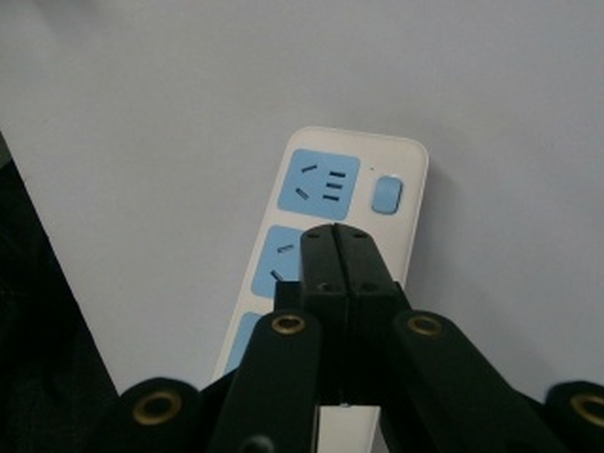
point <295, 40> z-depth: 0.269 m.
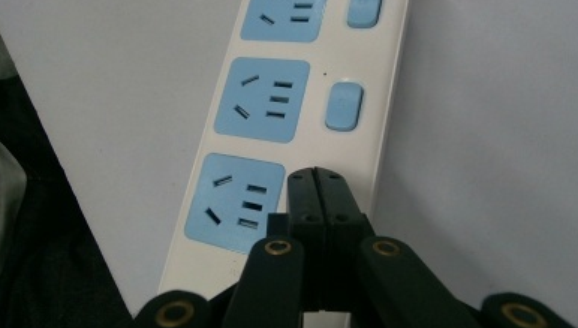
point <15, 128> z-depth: 0.354 m.
